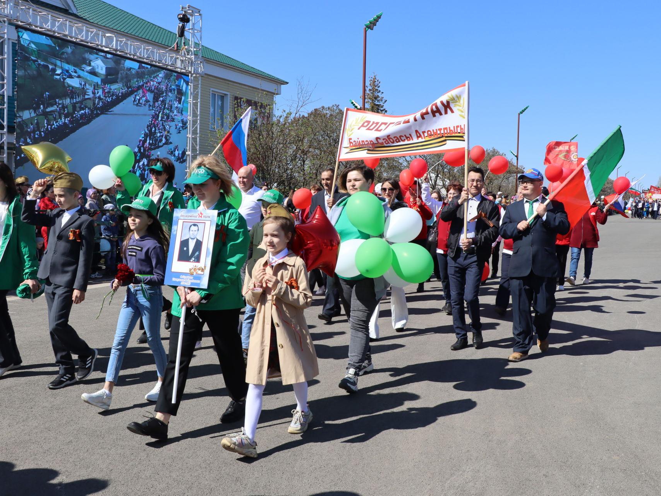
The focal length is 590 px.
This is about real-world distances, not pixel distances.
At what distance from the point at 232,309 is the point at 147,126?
19.0 metres

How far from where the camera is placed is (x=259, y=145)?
66.7 ft

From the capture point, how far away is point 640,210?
6448 cm

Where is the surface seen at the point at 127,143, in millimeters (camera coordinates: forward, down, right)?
(20847, -3742, -7248)

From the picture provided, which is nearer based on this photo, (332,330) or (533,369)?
(533,369)

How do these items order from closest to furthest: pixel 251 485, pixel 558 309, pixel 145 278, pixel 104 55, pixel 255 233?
pixel 251 485 < pixel 145 278 < pixel 255 233 < pixel 558 309 < pixel 104 55

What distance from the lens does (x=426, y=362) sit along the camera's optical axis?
20.4 ft

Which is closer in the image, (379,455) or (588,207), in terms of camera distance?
(379,455)

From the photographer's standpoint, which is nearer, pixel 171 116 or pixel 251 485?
pixel 251 485

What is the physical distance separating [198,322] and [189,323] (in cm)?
6

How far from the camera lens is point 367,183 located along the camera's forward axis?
5.60m

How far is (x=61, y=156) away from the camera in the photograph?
8.09m

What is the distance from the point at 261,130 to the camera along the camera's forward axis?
66.3 ft

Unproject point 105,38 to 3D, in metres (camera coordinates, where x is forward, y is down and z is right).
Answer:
(18.49, -6.63, -7.12)

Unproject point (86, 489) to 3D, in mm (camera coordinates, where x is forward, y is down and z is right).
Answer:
(3339, 1380, -1395)

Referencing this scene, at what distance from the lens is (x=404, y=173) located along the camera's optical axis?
33.9ft

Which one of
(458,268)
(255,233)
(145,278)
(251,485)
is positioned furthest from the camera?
(458,268)

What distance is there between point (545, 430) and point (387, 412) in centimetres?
118

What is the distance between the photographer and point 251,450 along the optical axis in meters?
3.74

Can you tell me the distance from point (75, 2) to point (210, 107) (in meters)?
7.47

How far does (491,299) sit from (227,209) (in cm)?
743

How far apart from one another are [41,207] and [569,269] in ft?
36.7

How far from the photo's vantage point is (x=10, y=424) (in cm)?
425
